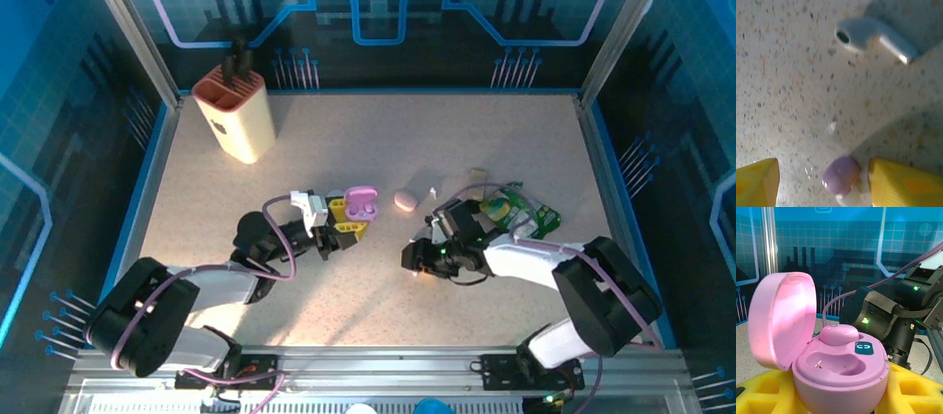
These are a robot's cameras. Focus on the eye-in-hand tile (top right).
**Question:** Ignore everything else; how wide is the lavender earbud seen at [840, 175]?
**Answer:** Roughly 1.6 cm

